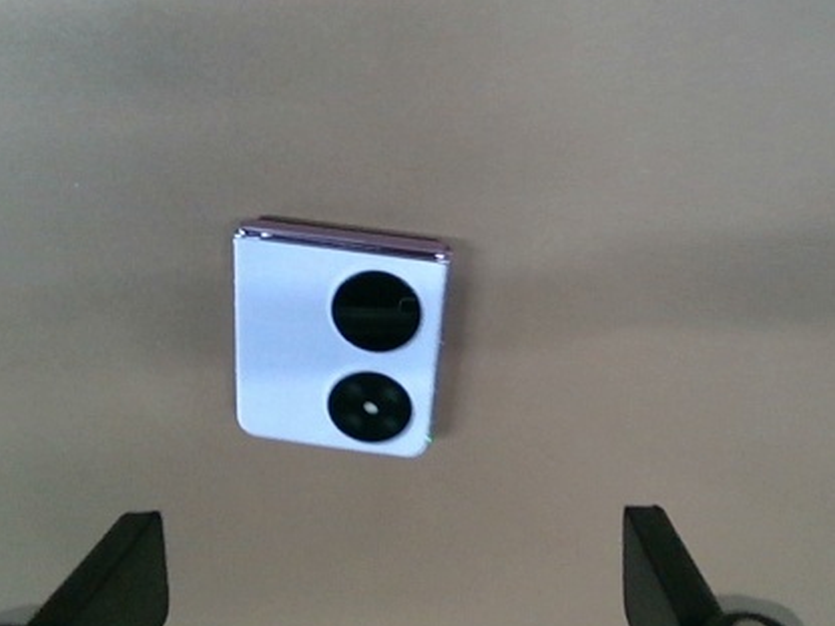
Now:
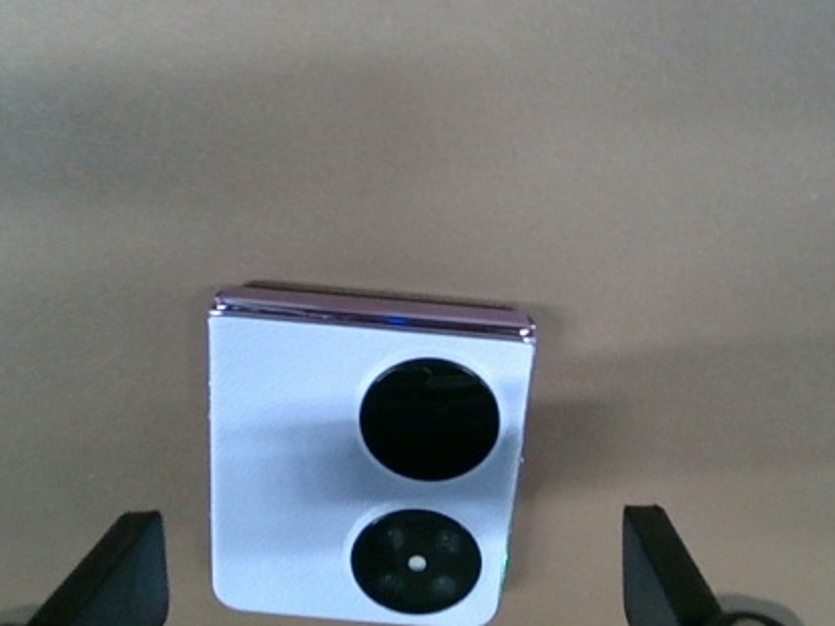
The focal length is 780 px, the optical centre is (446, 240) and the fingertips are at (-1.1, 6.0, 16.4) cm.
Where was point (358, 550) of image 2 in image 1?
[331, 397]
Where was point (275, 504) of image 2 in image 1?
[277, 363]
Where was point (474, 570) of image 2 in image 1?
[408, 415]
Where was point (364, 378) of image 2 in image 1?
[334, 282]
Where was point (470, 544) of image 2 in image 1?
[405, 397]
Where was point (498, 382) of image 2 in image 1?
[421, 289]
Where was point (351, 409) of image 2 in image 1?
[326, 303]
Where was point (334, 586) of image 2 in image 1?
[316, 421]
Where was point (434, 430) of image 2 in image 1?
[380, 319]
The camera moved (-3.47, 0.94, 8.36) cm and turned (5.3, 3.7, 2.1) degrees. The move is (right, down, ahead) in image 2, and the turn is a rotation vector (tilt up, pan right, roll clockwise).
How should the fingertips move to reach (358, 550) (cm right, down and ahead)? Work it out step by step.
Match in image 1: (331, 397)
Lens distortion: small
Corrected for the turn = (331, 397) rotated by (-5.3, -3.7, -2.1) degrees = (283, 481)
Disparity in x = 283 - 358 = -75 px
Pixels from centre = 283 - 446 = -163 px
Depth = (focal length * move right - pixels from centre * move ahead) / disparity = (780 * (-3.47) - (-163) * 8.36) / (-75) = (-2706.6 - (-1362.68)) / (-75) = -1343.92 / (-75) = 17.9 cm
Right of the camera = (x - centre x) * depth / focal length = (358 - 446) * 17.9 / 780 = -2.0 cm
Down from the camera = (y - centre y) * depth / focal length = (550 - 240) * 17.9 / 780 = 7.1 cm
From the fingertips = (right, down, depth) - fingertips = (-2.0, 7.1, 17.9) - (-1.1, 6.0, 16.4) = (-0.9, 1.1, 1.5) cm
If I closed now, would that point be between the fingertips? maybe
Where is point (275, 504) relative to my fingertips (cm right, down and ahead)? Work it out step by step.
Match in image 1: (277, 363)
Lens distortion: small
Corrected for the turn = (277, 363) rotated by (-5.3, -3.7, -2.1) degrees = (226, 448)
Disparity in y = 448 - 504 = -56 px
Pixels from centre = 448 - 240 = 208 px
Depth = (focal length * move down - pixels from centre * move ahead) / disparity = (780 * 0.94 - 208 * 8.36) / (-56) = (733.2 - 1738.88) / (-56) = -1005.68 / (-56) = 18.0 cm
Right of the camera = (x - centre x) * depth / focal length = (275 - 446) * 18.0 / 780 = -3.9 cm
Down from the camera = (y - centre y) * depth / focal length = (504 - 240) * 18.0 / 780 = 6.1 cm
From the fingertips = (right, down, depth) - fingertips = (-3.9, 6.1, 18.0) - (-1.1, 6.0, 16.4) = (-2.8, 0.1, 1.6) cm
If I closed now, would that point be between the fingertips? no
